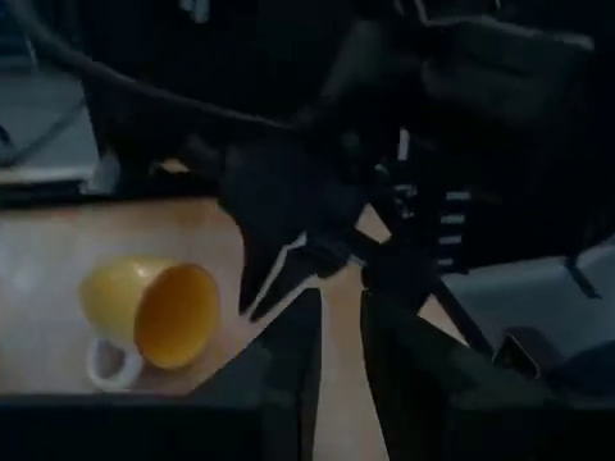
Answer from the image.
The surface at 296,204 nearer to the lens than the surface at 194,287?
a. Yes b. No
a
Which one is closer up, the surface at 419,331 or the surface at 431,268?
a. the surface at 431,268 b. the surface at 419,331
b
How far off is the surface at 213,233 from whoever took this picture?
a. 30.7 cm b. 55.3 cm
b
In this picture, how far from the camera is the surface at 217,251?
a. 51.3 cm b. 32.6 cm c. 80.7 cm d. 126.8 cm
a
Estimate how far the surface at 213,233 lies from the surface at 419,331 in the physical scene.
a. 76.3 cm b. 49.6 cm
b
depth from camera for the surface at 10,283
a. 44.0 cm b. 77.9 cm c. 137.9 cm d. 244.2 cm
a
